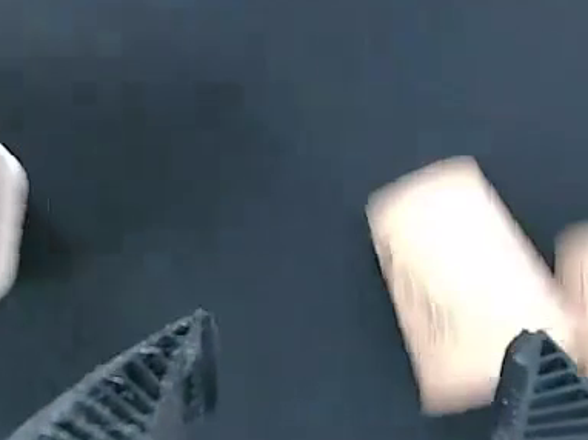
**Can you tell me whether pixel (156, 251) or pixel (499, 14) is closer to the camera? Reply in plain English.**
Out of pixel (156, 251) and pixel (499, 14), closest to the camera is pixel (156, 251).

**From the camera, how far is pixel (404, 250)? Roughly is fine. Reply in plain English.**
The range from the camera to pixel (404, 250) is 30 cm.

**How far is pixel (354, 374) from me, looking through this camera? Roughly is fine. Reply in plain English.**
From the lens, pixel (354, 374) is about 32 cm away.

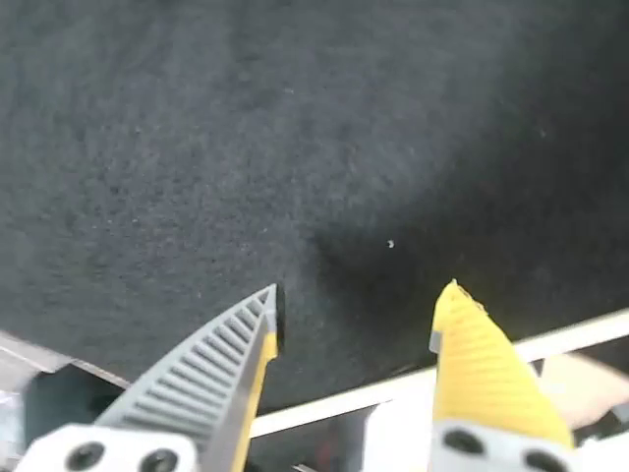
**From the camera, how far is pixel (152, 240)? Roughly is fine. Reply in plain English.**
The range from the camera to pixel (152, 240) is 15 cm.

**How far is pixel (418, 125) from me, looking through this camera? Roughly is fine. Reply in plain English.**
From the lens, pixel (418, 125) is about 13 cm away.

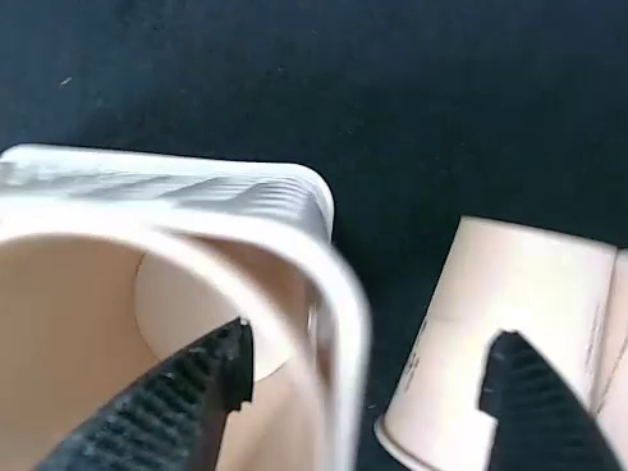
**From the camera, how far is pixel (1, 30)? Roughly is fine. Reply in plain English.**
The range from the camera to pixel (1, 30) is 23 cm.

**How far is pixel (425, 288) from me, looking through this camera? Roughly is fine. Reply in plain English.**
From the lens, pixel (425, 288) is about 25 cm away.

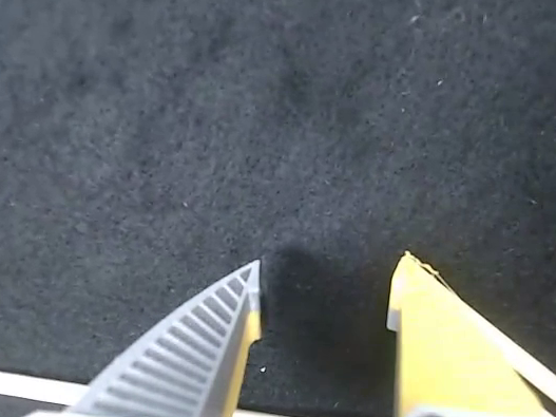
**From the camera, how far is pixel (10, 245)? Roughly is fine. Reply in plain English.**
The range from the camera to pixel (10, 245) is 14 cm.

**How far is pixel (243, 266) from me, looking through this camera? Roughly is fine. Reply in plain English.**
From the lens, pixel (243, 266) is about 13 cm away.

